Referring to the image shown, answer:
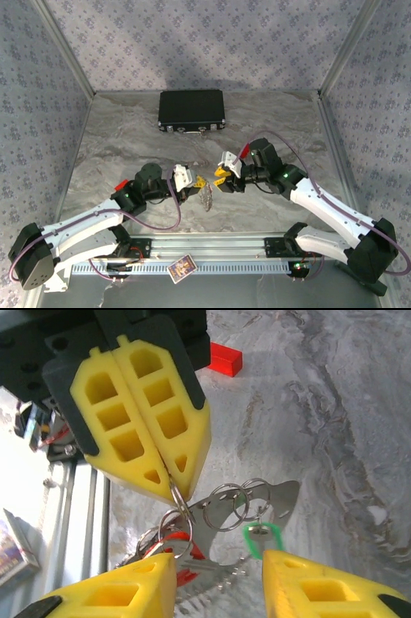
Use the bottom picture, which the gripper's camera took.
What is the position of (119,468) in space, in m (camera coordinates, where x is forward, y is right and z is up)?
(0.108, -0.032, -0.002)

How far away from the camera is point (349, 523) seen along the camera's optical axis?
0.296 metres

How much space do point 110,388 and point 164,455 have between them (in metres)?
0.033

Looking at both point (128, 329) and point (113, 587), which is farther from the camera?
point (128, 329)

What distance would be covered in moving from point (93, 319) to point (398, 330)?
0.536 meters

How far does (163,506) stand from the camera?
13.22 inches

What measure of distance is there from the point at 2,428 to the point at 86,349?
431 millimetres

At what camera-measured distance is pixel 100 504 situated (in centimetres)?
34.9

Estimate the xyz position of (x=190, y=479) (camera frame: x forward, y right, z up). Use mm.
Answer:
(111, -6, -6)

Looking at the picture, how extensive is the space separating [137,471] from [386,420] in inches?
14.55

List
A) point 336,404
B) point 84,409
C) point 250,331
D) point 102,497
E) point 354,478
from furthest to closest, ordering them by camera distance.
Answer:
point 250,331 → point 336,404 → point 102,497 → point 354,478 → point 84,409

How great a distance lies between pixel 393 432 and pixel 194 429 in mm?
342

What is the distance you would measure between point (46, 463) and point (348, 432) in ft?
1.325

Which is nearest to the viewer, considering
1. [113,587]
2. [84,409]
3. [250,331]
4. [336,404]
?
[113,587]

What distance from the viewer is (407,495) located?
0.304 metres

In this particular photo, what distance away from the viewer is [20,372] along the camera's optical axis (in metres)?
0.122

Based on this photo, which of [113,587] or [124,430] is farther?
[124,430]

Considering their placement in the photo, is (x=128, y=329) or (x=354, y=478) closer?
(x=128, y=329)

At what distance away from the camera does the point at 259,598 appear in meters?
0.269

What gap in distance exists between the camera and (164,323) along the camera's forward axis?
0.107 metres

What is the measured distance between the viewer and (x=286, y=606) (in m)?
0.064

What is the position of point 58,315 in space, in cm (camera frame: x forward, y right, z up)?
(10.7, -5.5, 5.6)

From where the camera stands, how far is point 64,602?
65mm
